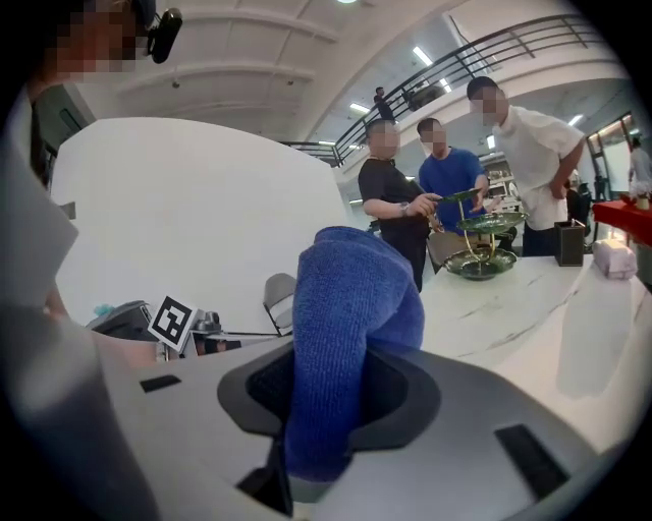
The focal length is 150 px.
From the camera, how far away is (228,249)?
132.4 cm

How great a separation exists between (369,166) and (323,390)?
1.006 meters

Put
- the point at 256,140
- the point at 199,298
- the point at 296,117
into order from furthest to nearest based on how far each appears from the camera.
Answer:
the point at 296,117, the point at 256,140, the point at 199,298

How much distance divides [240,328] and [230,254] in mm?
735

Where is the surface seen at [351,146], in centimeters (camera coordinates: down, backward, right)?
(-341.2, -397.6, 70.7)

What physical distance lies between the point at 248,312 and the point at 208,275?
52.9cm

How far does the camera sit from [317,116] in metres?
3.990

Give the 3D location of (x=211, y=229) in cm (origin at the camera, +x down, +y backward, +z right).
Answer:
(-28.3, -122.8, -109.8)

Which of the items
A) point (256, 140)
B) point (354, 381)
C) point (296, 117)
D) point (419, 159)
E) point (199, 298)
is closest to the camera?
point (354, 381)

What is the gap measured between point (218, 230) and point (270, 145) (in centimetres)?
122.9

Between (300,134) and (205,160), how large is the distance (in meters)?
5.459

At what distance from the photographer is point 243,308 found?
1.379 metres

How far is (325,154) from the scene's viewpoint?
4.168 metres

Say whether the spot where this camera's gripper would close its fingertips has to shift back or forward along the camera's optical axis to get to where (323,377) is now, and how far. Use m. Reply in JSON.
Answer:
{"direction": "back", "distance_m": 0.031}

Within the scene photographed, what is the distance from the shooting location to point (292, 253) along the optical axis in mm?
1694

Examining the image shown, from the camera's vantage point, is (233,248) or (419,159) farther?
(419,159)

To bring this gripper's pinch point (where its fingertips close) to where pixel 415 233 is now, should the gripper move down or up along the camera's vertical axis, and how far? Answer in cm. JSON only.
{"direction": "up", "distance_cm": 21.0}

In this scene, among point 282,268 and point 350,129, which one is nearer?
point 282,268

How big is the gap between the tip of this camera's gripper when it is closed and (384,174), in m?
0.918

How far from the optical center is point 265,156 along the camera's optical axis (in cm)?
154.2

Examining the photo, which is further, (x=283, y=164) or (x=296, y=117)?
(x=296, y=117)

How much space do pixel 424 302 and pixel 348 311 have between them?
16.65 inches

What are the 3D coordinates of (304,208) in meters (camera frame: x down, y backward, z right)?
(-0.625, -1.799, -0.294)

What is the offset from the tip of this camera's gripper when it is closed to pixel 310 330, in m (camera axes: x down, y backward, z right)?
(-0.014, 0.027, -0.003)

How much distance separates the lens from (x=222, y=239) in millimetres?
1291

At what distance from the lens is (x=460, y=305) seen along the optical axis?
310 millimetres

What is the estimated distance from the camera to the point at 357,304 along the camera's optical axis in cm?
7.9
